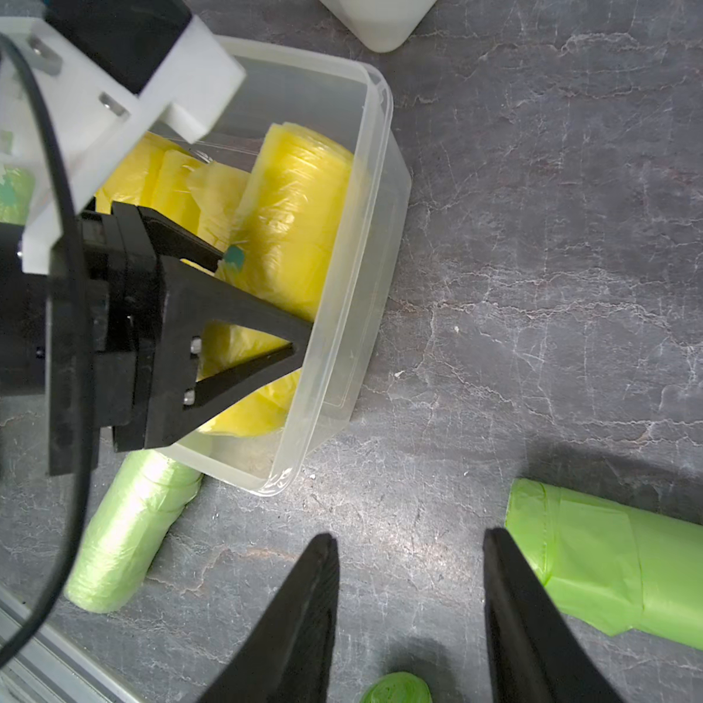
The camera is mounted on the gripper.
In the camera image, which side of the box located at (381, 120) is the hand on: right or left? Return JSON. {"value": "right"}
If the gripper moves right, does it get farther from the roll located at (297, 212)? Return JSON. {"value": true}
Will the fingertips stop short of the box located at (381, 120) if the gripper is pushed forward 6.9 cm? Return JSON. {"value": true}
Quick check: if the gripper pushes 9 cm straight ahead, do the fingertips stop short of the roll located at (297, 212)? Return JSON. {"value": true}
